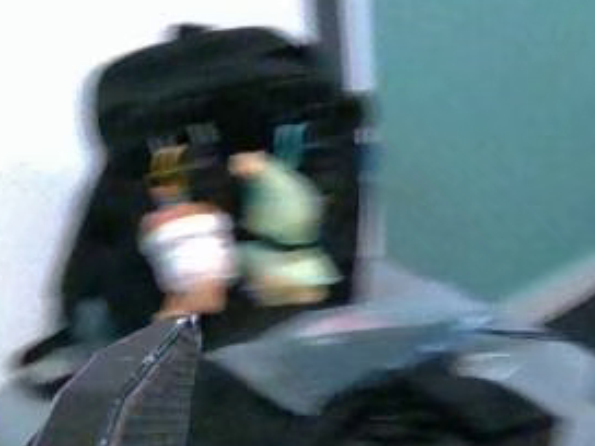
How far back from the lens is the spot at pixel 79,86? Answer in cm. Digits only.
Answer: 108.8
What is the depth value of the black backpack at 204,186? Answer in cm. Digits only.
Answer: 92.5
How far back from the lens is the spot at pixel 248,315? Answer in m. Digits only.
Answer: 0.909
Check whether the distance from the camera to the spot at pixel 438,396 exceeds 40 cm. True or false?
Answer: True.
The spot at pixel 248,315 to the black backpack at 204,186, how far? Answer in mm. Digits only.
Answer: 141
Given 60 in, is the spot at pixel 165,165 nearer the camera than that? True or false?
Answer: True.
